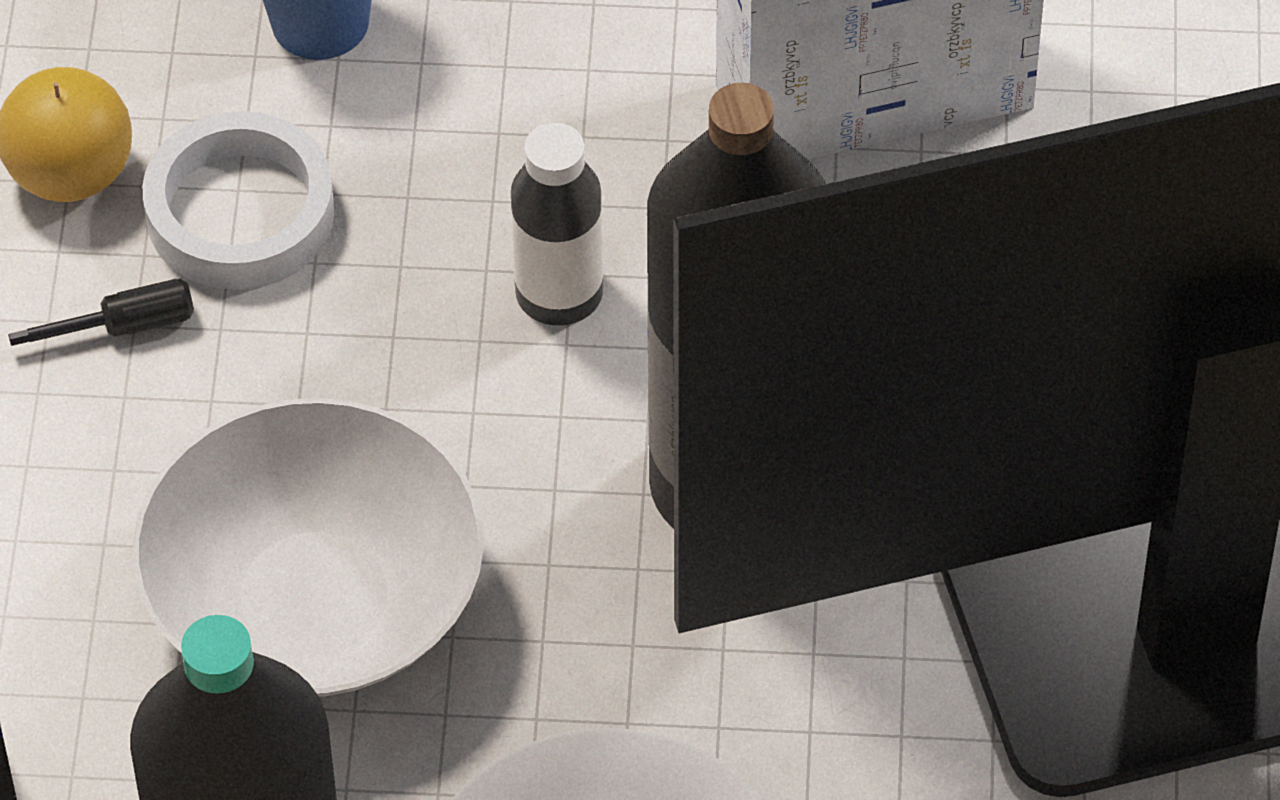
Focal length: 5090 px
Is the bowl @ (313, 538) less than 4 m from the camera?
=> yes
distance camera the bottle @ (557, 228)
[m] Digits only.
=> 2.58
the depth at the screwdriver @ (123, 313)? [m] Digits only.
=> 2.64
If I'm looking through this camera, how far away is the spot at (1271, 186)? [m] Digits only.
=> 2.25
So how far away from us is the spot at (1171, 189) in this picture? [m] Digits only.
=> 2.23
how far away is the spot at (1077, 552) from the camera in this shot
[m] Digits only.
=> 2.56
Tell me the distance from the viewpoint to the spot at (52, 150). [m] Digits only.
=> 2.65
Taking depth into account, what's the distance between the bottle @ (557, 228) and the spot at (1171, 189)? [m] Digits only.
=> 0.45
